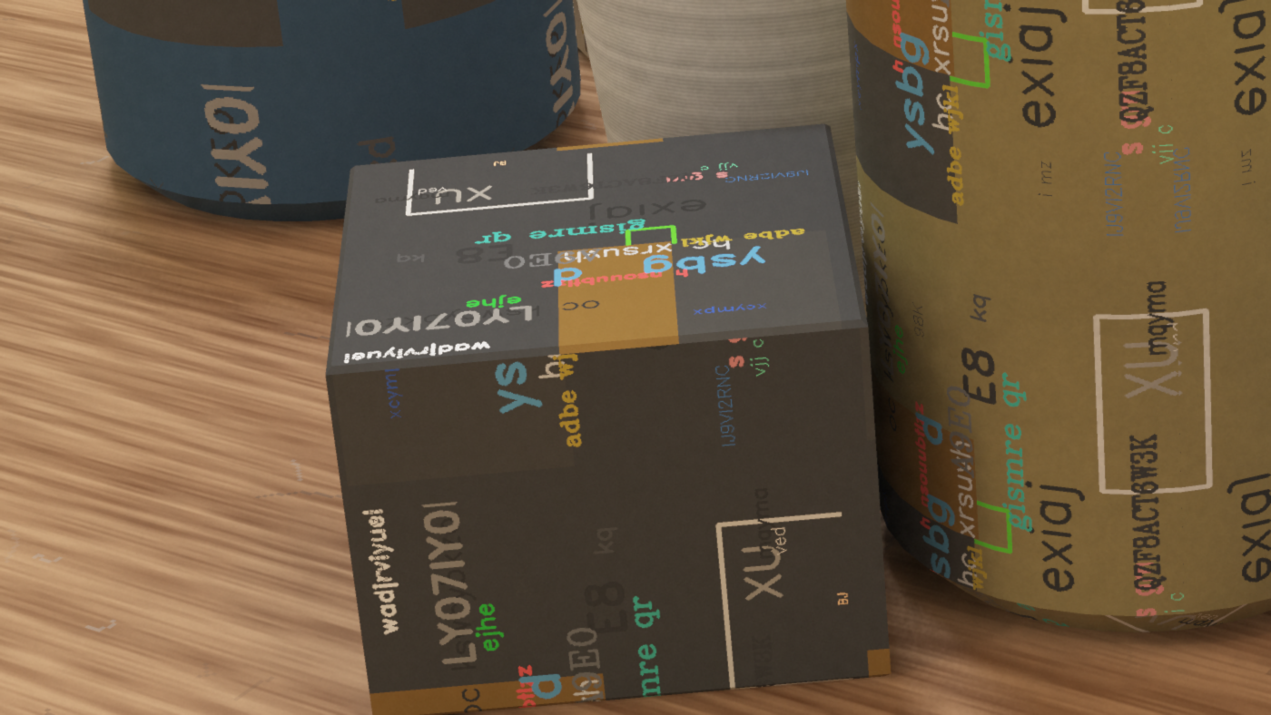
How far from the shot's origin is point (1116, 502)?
46.8 centimetres

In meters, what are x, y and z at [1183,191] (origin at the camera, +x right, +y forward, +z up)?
(0.068, 0.448, 0.020)

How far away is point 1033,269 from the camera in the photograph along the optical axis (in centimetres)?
45.7

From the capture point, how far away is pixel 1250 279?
1.492ft

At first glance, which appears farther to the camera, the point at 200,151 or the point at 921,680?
the point at 200,151

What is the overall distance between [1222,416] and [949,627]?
5.1 centimetres

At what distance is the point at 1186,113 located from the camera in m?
0.443

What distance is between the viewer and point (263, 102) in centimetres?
61.5

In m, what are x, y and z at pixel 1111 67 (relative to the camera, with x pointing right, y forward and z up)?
(0.058, 0.441, 0.035)

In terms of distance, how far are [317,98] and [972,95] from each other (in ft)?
0.623

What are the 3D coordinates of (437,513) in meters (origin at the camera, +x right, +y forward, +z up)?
(-0.025, 0.465, -0.020)

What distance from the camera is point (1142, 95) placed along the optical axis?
1.451ft

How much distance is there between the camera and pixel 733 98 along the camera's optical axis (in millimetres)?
534

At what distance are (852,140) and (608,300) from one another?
0.277 feet

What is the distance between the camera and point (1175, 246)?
45.1 cm

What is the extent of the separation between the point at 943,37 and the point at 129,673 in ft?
0.469

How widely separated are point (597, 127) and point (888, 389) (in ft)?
0.594

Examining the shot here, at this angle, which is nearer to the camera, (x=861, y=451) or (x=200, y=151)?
(x=861, y=451)

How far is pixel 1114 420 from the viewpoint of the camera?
462mm

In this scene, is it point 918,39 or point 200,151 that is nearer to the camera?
point 918,39

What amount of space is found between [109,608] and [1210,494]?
15.6cm
